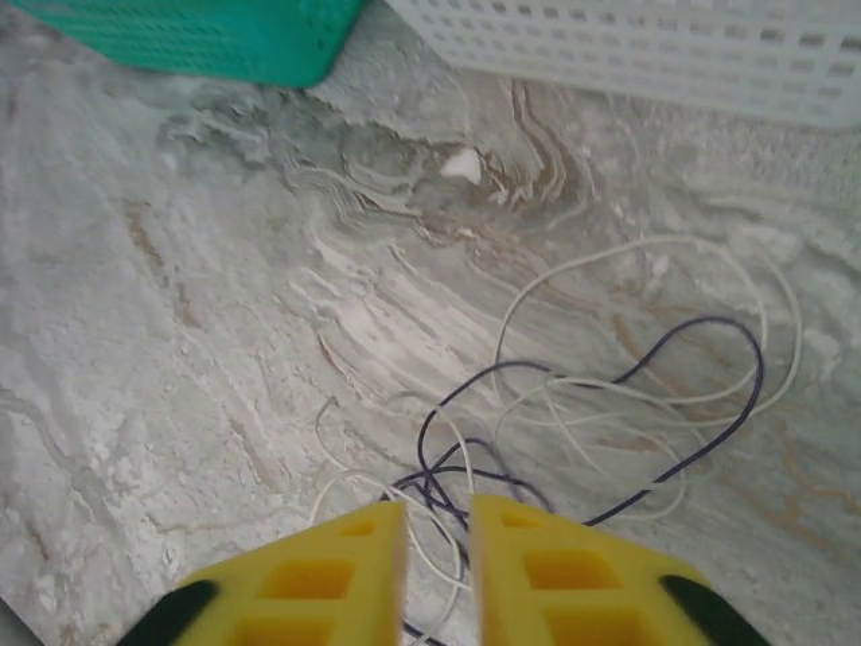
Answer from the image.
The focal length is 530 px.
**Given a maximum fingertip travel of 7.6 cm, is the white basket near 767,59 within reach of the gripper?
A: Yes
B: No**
B

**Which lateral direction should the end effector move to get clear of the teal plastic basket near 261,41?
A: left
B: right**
B

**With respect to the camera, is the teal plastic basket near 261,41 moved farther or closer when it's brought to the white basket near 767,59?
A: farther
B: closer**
B

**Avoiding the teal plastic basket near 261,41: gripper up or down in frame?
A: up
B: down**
B

